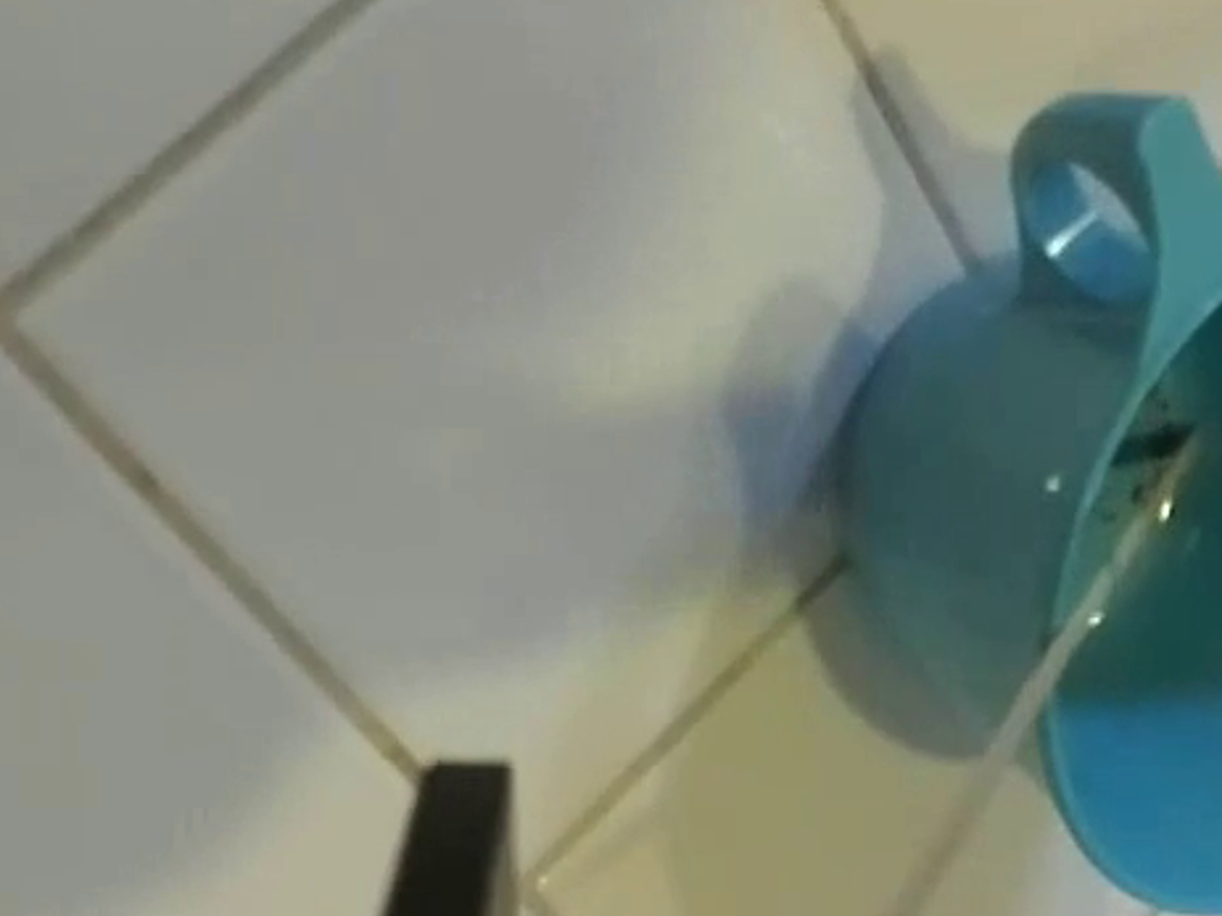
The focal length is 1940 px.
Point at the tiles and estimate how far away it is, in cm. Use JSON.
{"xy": [518, 252], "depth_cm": 24.6}
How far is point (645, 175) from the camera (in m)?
0.253
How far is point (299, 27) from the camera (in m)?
0.223
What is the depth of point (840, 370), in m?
0.279
